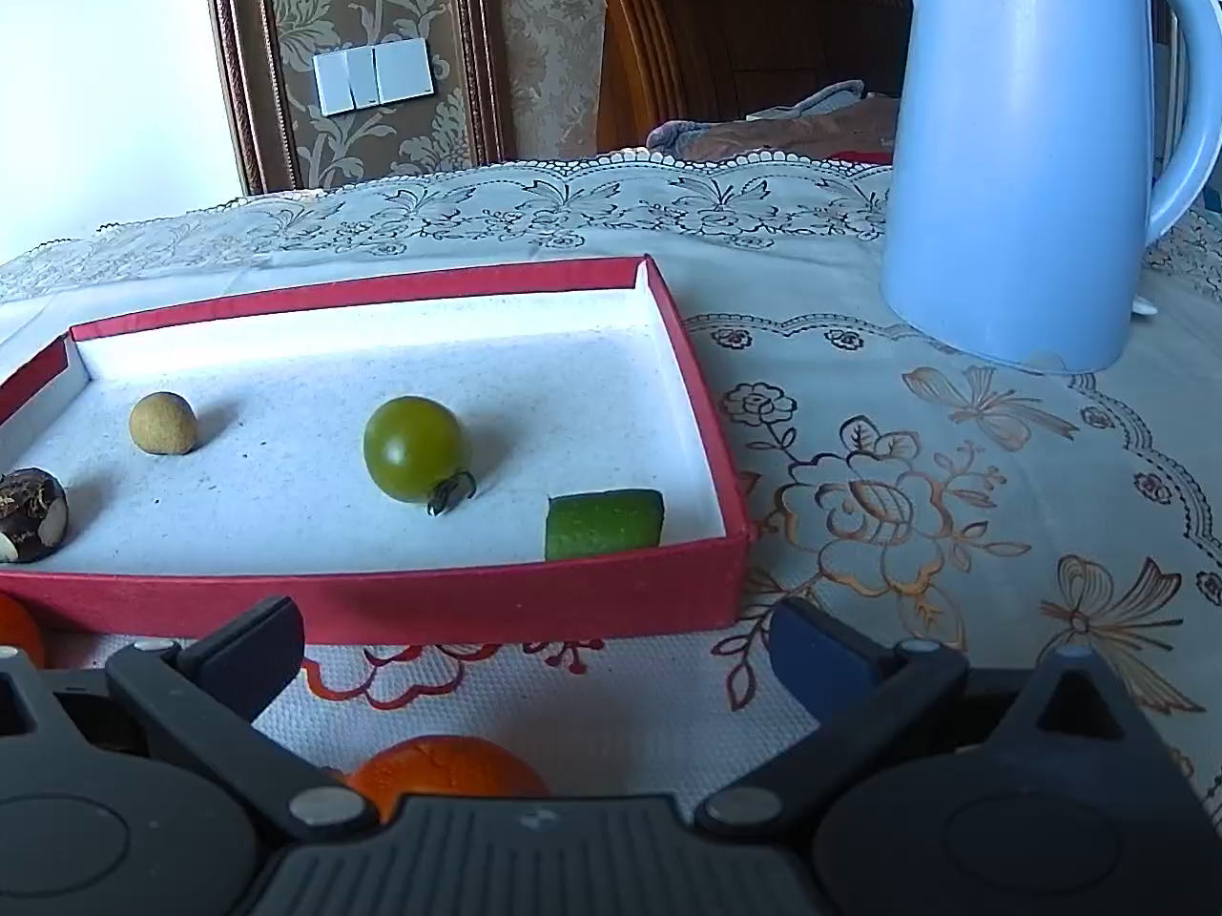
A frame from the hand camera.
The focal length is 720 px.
Does the green tomato at (415, 450) have to shift right or left so it's in the horizontal middle of the photo? right
Moving the orange at (448, 770) toward the green tomato at (415, 450): up or down, as seen in the picture? up
The orange at (448, 770) doesn't move, so does the green tomato at (415, 450) have to travel farther from the camera or closer to the camera to get to it? closer
